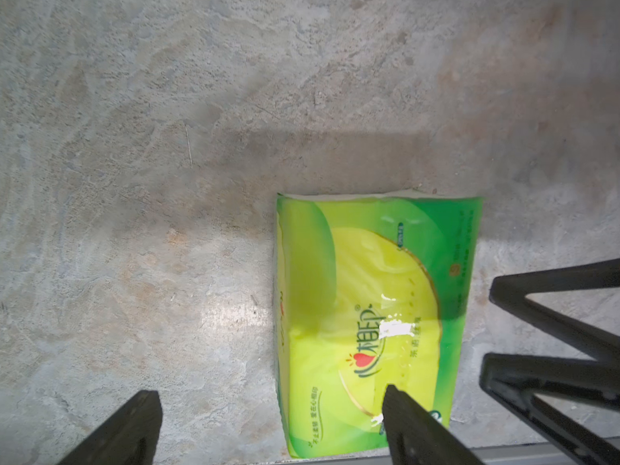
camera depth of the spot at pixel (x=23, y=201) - 14.1 cm
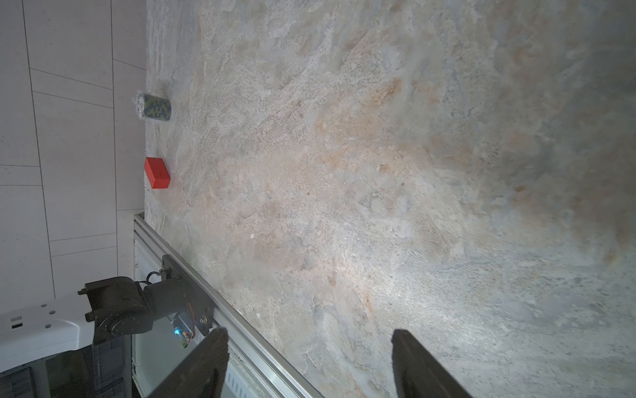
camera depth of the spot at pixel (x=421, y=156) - 19.0 cm
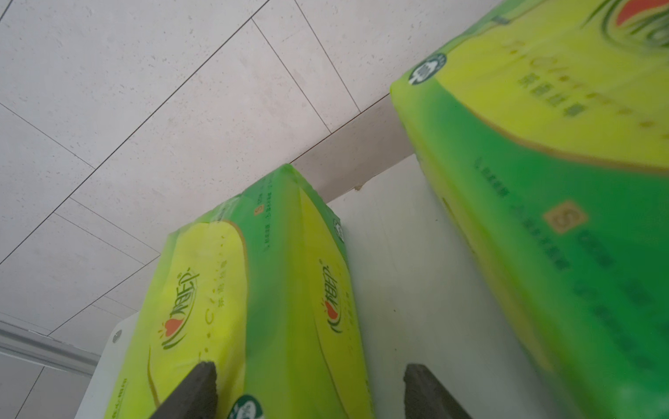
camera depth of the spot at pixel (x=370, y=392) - 13.4 cm
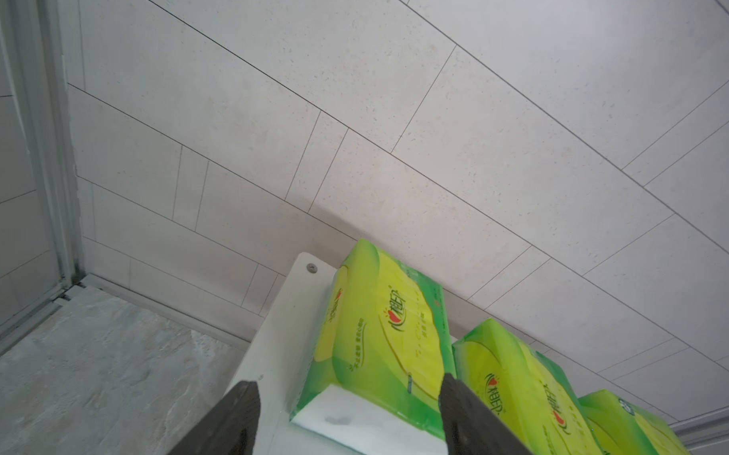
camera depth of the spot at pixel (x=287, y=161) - 34.8 cm
